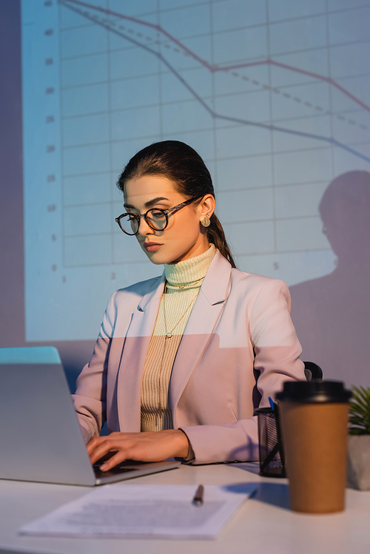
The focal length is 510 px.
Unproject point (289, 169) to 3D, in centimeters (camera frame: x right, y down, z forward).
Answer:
(33, -34, 161)

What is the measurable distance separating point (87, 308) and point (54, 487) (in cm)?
113

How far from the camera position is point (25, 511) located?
0.63 metres

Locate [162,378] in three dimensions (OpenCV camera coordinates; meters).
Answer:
(-0.06, 0.28, 1.42)

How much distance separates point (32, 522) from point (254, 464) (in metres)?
0.48

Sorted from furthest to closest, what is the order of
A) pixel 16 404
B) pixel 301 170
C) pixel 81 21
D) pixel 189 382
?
1. pixel 81 21
2. pixel 301 170
3. pixel 189 382
4. pixel 16 404

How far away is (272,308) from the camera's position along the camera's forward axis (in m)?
1.35

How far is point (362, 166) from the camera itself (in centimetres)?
154

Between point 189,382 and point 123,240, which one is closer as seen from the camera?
point 189,382

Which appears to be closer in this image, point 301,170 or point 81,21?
point 301,170

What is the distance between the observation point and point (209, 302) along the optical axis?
1458mm

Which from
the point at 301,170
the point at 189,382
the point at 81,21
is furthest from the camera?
the point at 81,21

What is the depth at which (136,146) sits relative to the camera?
1831 mm

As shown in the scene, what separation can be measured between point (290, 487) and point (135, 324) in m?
1.00

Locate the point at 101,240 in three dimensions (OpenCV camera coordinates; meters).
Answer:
(-0.31, -0.14, 1.85)

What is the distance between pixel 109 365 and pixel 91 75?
1.11 metres

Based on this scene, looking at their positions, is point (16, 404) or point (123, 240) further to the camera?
point (123, 240)

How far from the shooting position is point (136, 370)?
56.2 inches

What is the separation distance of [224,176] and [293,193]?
244mm

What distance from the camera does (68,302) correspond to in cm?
189

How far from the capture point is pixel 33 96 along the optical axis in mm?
2029

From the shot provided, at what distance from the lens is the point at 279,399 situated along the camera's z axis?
23.4 inches

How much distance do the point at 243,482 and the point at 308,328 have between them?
93 centimetres
